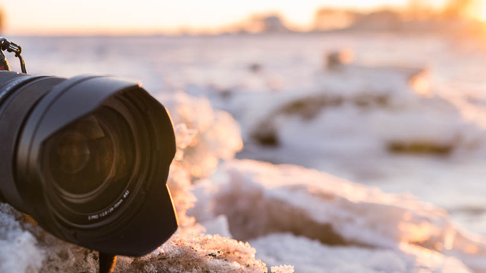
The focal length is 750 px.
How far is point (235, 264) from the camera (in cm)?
41.5
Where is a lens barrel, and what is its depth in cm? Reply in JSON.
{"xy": [63, 153], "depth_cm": 36.9}
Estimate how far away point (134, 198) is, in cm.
39.8
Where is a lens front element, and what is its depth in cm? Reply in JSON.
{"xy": [91, 160], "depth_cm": 38.2}
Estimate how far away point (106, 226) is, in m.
0.39
